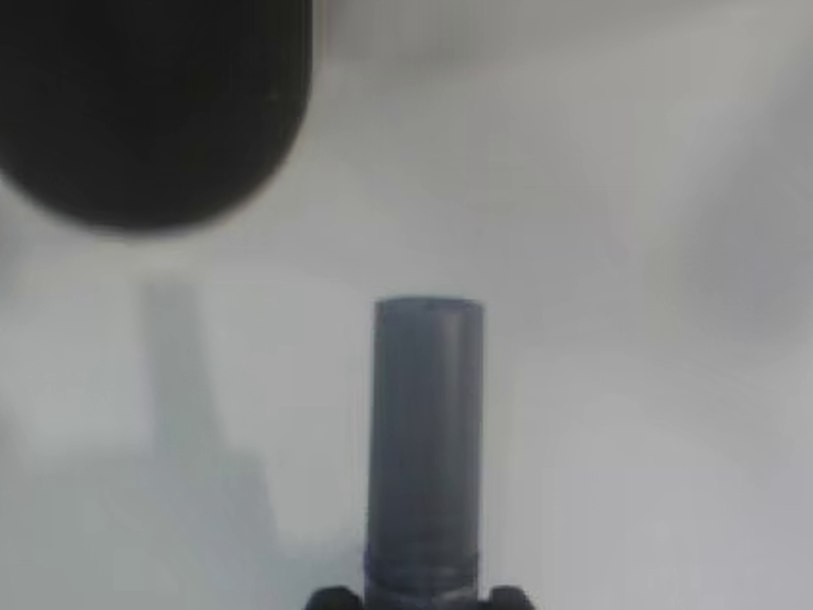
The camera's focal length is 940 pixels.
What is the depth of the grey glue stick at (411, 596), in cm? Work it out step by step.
Actual span ≈ 1.3 cm
Opposite edges: (363, 595), (476, 598)
Span in pixels = √((476 - 363)² + (598 - 595)²) = 113 px
Distance from the camera = focal length · actual span / span in pixels = 940 · 1.3 / 113 = 10.8 cm
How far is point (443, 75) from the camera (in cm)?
21.8
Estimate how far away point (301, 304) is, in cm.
20.9
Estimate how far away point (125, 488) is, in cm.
20.0
